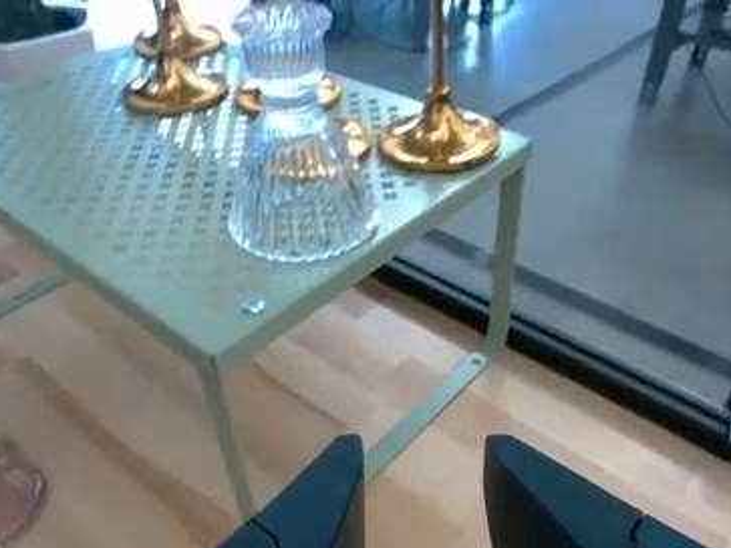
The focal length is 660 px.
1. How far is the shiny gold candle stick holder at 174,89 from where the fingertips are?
37.1 cm
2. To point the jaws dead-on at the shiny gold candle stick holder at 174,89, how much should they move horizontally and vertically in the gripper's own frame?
13.6 cm left / 7.0 cm up
